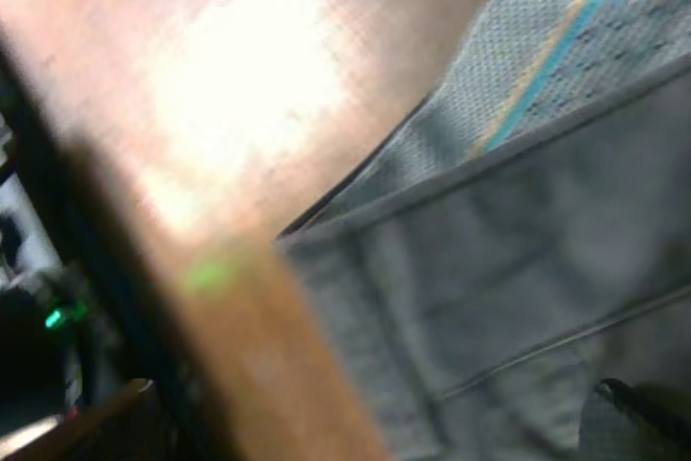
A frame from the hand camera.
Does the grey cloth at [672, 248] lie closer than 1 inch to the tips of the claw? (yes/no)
No.

